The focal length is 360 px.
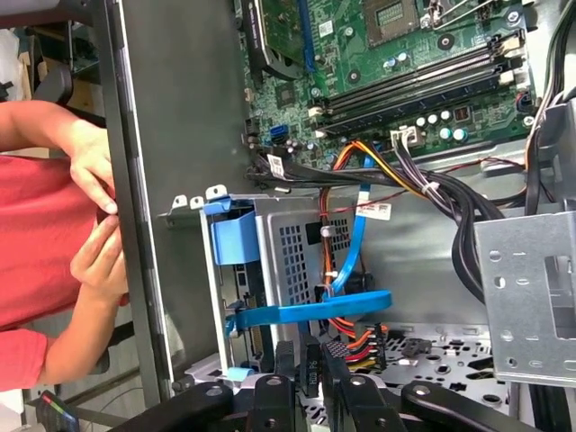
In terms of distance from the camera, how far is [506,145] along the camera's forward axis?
257 mm

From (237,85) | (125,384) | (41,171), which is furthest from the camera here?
(125,384)

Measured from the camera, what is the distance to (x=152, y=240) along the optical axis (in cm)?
24.1

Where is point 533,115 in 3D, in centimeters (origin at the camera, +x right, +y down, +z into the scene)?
(16.8, -7.1, 24.0)

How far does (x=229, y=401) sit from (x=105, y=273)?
17.60 inches

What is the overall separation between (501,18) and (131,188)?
11.14 inches

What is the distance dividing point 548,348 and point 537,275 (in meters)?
0.026

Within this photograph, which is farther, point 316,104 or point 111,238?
point 111,238

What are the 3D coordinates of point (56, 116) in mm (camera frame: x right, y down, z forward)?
(-392, -177, 603)

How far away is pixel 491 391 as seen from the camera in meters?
0.202

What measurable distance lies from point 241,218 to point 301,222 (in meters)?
0.056

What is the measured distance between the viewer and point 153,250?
240 mm

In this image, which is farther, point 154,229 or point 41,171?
point 41,171

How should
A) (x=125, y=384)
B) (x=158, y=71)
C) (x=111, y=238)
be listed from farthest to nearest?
(x=125, y=384) > (x=111, y=238) > (x=158, y=71)

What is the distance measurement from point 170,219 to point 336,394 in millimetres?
187

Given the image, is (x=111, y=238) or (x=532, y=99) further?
(x=111, y=238)

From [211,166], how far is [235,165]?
0.118 ft

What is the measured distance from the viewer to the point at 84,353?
0.631 metres

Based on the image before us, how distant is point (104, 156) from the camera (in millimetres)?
482

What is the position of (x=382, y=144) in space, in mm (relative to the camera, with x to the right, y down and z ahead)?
(77, -60, 284)

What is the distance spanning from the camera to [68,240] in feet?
2.344

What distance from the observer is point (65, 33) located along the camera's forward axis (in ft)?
6.409

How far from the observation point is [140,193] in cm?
24.3
